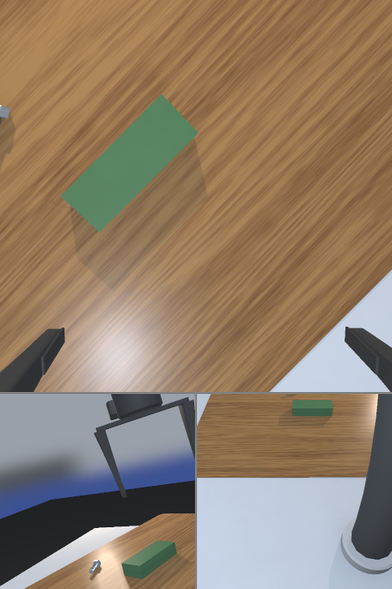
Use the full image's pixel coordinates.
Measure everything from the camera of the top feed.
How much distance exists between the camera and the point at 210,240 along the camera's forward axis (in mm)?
261

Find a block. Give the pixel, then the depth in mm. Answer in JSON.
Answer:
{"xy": [130, 163], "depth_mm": 223}

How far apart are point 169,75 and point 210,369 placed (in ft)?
0.81

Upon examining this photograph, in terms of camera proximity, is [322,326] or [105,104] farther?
[322,326]

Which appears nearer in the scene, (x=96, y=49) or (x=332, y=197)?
(x=96, y=49)

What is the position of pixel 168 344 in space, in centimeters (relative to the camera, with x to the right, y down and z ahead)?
(-2.3, 12.5, 26.5)

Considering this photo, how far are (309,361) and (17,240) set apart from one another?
27.0 cm

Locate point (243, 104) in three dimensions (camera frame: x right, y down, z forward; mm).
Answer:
(37, -72, 253)

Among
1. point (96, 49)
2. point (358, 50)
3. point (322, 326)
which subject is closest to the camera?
point (96, 49)

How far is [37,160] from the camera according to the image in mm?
233

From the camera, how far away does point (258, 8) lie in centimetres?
24.7

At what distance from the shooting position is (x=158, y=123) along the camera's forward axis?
0.732 ft

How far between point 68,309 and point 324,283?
0.711 feet

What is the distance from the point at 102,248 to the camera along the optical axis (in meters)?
0.25

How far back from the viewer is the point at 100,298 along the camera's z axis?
9.92 inches

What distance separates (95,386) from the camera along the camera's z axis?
10.21 inches

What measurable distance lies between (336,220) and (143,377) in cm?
21.0

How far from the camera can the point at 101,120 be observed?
0.24 metres
